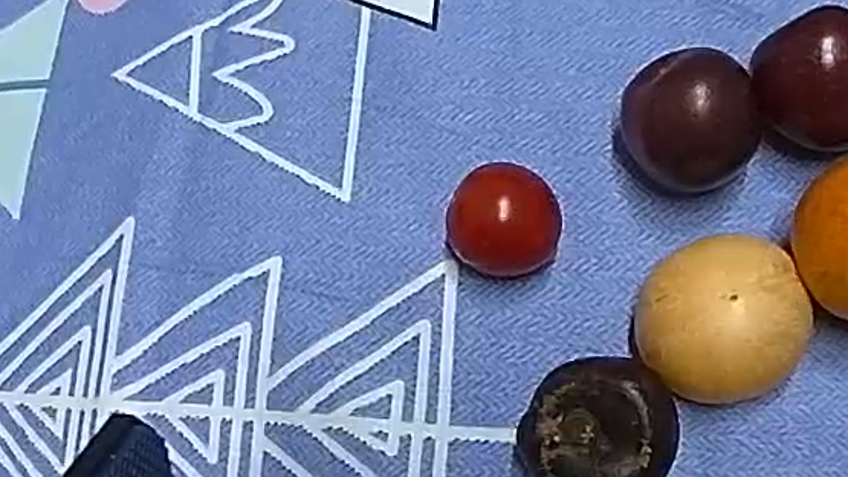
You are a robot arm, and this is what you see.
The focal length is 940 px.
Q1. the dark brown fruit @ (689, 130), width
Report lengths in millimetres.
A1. It measures about 37 mm.

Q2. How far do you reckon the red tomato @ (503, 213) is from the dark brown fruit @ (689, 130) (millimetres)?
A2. I get 53 mm.

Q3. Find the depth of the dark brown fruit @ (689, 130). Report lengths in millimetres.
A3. Roughly 244 mm.

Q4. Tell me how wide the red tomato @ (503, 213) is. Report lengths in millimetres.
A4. That'd be about 30 mm.

